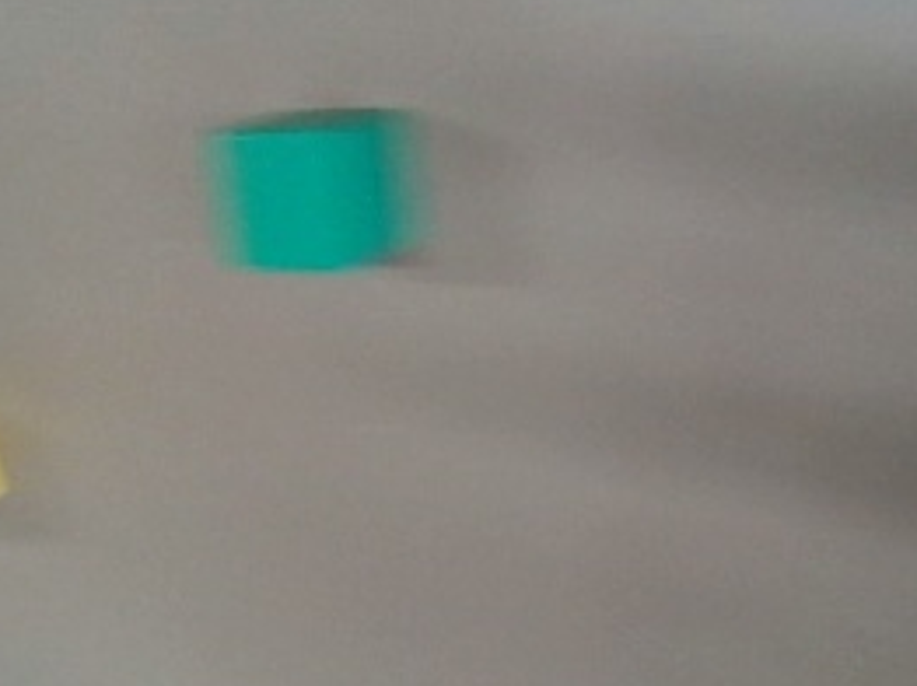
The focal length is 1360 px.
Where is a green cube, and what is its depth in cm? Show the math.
Position in the image: (313, 187)
Opposite edges: (216, 196), (415, 186)
Span in pixels = √((415 - 216)² + (196 - 186)²) = 199 px
True span ≈ 7.1 cm
Depth = focal length × true span / span in pixels = 1360 × 7.1 / 199 = 48.5 cm
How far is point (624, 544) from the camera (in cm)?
50.6
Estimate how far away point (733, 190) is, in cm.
45.0
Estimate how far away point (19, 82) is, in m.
0.553
